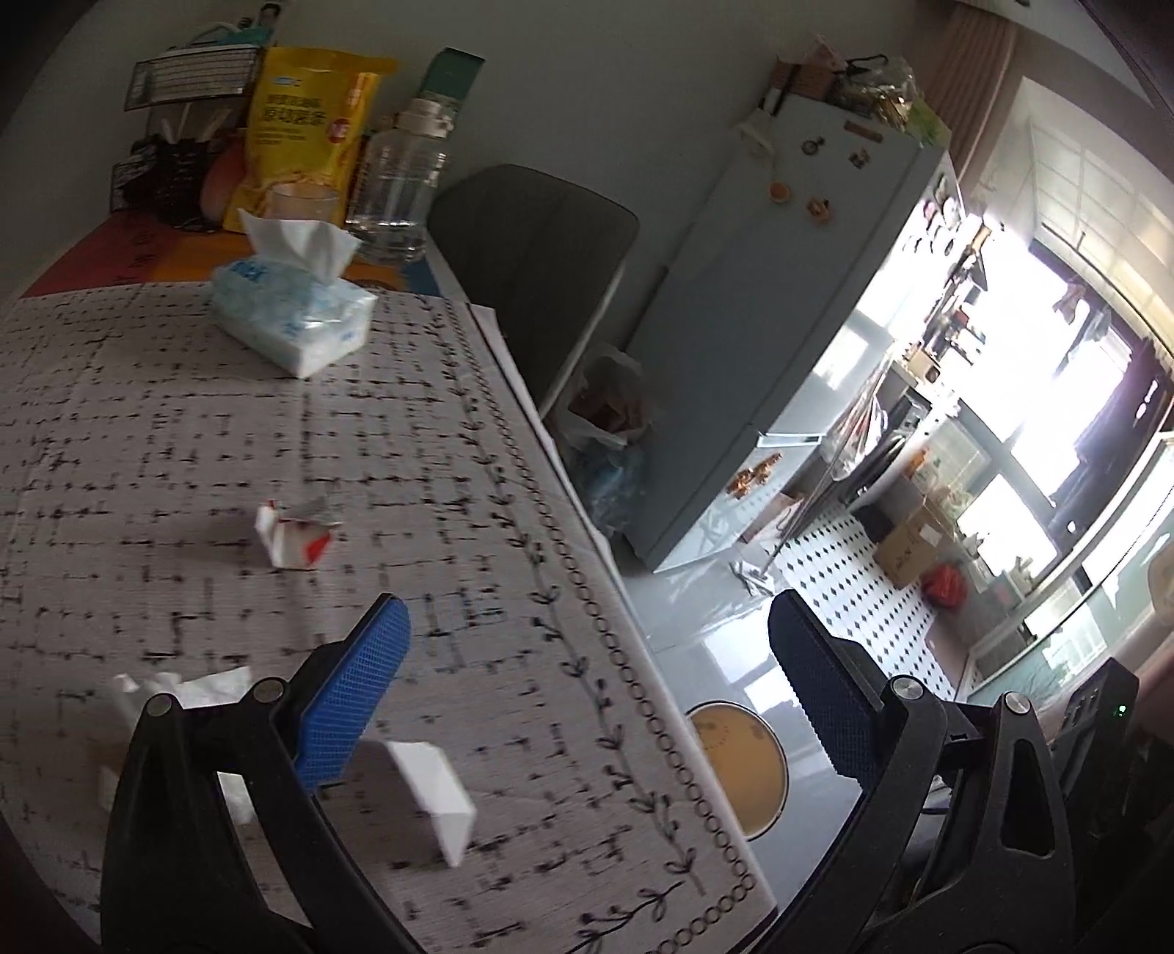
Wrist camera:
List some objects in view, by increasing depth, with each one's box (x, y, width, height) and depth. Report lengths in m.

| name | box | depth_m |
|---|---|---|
| white folded paper | [319, 739, 157, 128] | 0.141 |
| red and white wrapper | [255, 498, 87, 71] | 0.206 |
| tissue pack | [211, 214, 165, 164] | 0.275 |
| clear plastic bottle | [346, 98, 106, 166] | 0.446 |
| gray chair | [428, 164, 210, 253] | 0.789 |
| gray refrigerator | [625, 96, 335, 475] | 0.879 |
| cardboard box | [739, 492, 65, 52] | 1.631 |
| cardboard box | [874, 504, 75, 85] | 2.040 |
| red plastic bag | [922, 564, 46, 46] | 2.070 |

